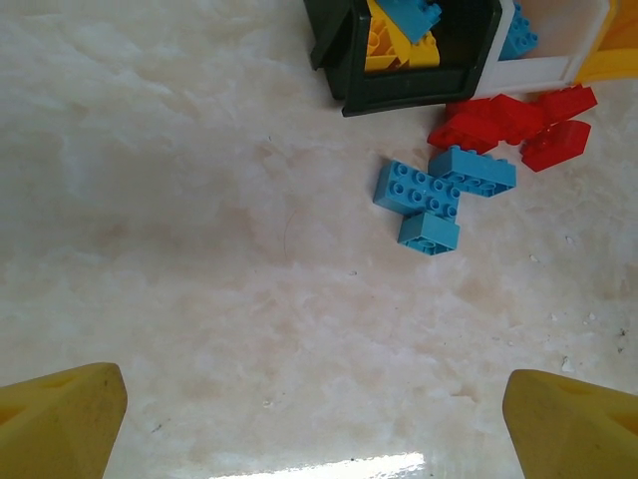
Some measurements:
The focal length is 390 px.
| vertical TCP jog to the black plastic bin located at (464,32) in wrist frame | 8.6 cm up |
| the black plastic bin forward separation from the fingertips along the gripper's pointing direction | 27.6 cm |
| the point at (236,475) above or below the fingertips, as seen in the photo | below |
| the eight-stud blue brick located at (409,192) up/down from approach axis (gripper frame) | 2.4 cm down |
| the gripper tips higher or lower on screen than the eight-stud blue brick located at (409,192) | lower |
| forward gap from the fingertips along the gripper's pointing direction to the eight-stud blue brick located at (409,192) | 21.5 cm |
